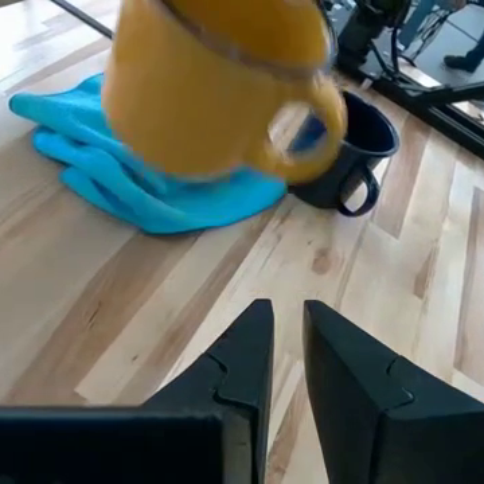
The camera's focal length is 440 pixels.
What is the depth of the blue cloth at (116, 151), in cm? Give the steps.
True size ≈ 21.6 cm
Endpoints: (18, 94), (236, 221)
Apparent size = sqrt((236 - 18)^2 + (221 - 94)^2) = 252 px
Distance = focal length * true size / apparent size = 440 * 21.6 / 252 = 37.7 cm
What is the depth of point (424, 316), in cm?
43.3
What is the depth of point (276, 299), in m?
0.38
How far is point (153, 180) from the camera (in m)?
0.37
